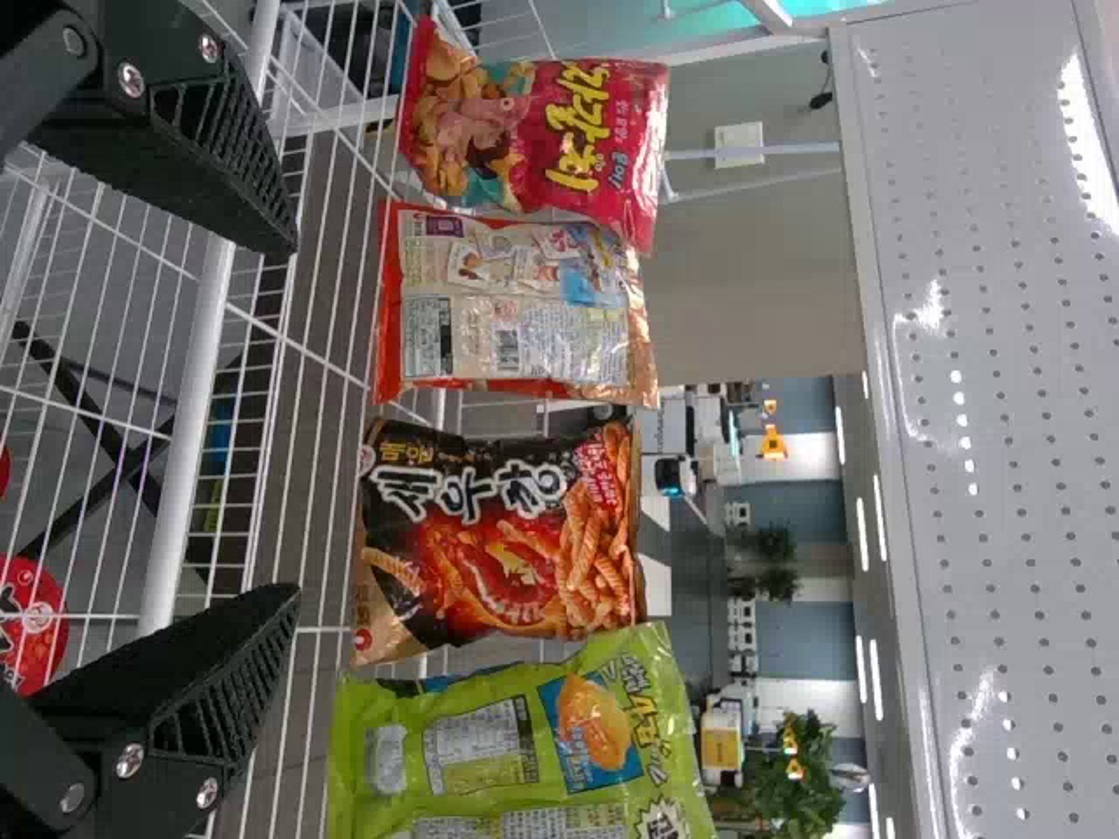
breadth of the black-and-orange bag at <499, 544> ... 13.2 centimetres.
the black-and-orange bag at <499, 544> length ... 18.9 centimetres.
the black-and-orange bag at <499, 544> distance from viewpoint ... 45.4 centimetres.
